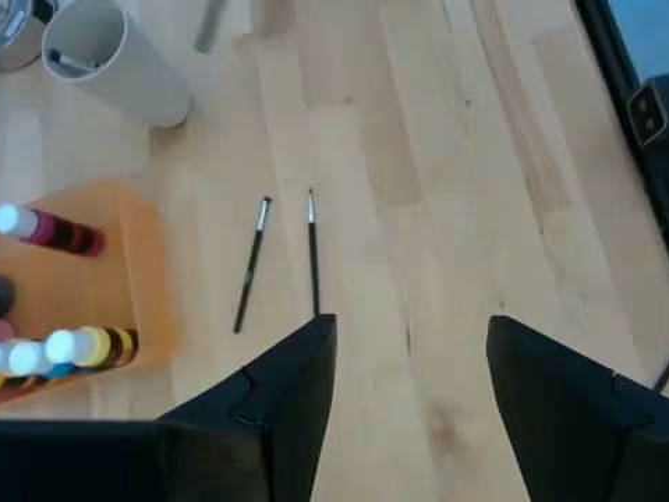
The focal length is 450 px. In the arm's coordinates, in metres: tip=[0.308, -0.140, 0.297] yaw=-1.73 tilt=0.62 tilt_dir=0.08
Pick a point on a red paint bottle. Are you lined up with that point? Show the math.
Red paint bottle: pixel (38, 227)
Spot straight below the gripper: (440, 362)
Gap right in the picture ≈ -0.363 m
Gap up in the picture ≈ 0.120 m
Picture right, in the arm's axes = (cos(yaw), sin(yaw)) = (cos(-1.73), sin(-1.73)) = (-0.159, -0.987)
Picture up, in the arm's axes = (-sin(yaw), cos(yaw)) = (0.987, -0.159)
Move = gap right × picture right + gap up × picture up = -0.363 × (-0.159, -0.987) + 0.120 × (0.987, -0.159) = (0.176, 0.339) m
New position = tip + move = (0.308, -0.140) + (0.176, 0.339) = (0.484, 0.199) m
Length of the move = √(0.176² + 0.339²) = 0.382 m
Lined up (within 0.02 m)? 0.382 ≥ 0.02, so no
